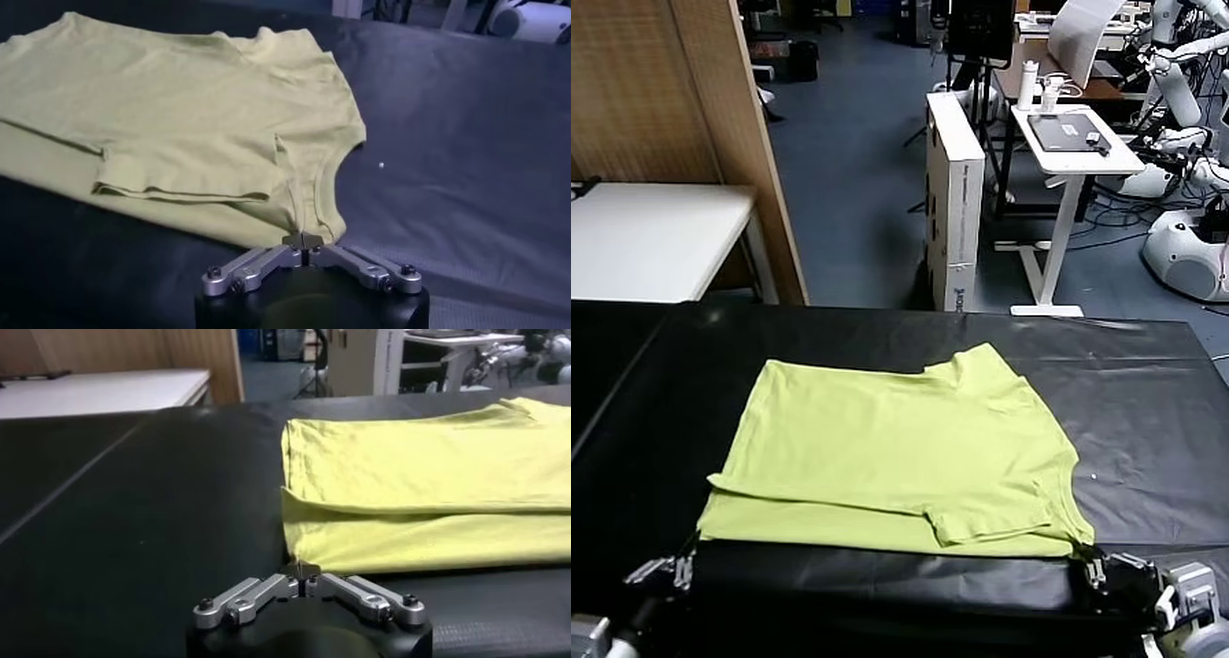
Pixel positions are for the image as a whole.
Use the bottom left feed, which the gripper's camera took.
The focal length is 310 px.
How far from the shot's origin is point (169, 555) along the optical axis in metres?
0.274

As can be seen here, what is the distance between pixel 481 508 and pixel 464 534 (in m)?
0.050

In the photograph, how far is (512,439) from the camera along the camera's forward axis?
45.2 cm

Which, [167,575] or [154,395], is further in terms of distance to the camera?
[154,395]

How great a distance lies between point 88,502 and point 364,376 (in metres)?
1.263

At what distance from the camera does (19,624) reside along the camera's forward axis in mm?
214

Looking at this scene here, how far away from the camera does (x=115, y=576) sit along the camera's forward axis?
0.828 feet

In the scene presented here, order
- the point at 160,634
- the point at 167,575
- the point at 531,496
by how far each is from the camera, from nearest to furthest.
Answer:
the point at 160,634 < the point at 167,575 < the point at 531,496

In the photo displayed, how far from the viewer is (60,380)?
110.3cm

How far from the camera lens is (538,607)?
209 millimetres

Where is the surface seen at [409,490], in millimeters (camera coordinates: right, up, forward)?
(140, 3, 347)

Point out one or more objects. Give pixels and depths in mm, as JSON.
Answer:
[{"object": "T-shirt", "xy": [427, 481], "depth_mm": 363}]

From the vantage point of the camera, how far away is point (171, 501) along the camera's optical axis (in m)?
0.355

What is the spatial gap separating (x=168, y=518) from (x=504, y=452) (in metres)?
0.445

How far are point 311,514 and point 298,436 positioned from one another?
0.707 feet

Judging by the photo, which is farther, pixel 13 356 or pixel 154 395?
pixel 13 356

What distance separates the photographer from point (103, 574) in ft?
0.836

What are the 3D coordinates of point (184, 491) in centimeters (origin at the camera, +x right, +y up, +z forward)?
(-12.3, 0.2, 37.3)
